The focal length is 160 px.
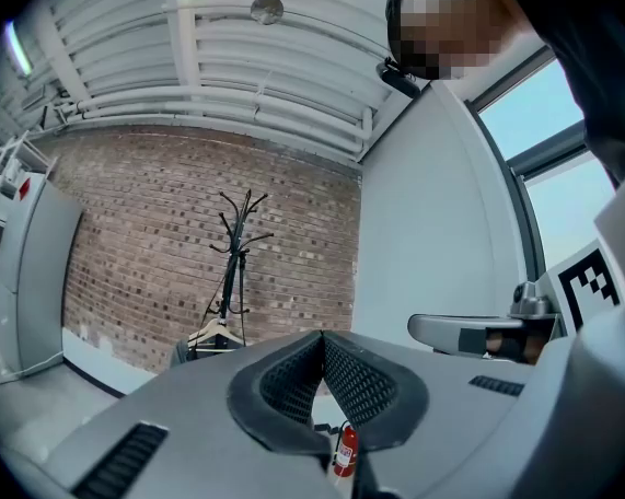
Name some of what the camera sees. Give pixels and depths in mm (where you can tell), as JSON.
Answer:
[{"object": "hanger", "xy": [219, 327]}, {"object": "rack", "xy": [234, 258], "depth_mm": 847}]

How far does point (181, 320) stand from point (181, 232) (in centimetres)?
63.1

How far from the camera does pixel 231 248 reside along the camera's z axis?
864 millimetres

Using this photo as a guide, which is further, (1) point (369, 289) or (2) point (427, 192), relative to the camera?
(1) point (369, 289)

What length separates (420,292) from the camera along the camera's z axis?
79.5cm

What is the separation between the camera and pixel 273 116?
1.144m

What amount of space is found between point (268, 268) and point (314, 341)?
1151 millimetres

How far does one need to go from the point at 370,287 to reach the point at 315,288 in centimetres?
42.4

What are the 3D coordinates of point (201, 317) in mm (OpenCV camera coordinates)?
(-773, 474, 988)

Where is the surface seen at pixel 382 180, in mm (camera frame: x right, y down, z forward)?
(611, -615, 1318)

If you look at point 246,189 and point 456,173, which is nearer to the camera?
point 456,173

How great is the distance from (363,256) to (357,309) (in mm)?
446

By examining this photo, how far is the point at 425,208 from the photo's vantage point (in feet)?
2.853

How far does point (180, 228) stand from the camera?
1.054 metres

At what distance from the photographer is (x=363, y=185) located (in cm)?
158.9

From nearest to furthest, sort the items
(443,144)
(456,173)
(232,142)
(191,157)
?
(456,173)
(443,144)
(191,157)
(232,142)

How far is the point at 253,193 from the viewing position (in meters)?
1.277

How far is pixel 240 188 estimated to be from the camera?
49.28 inches
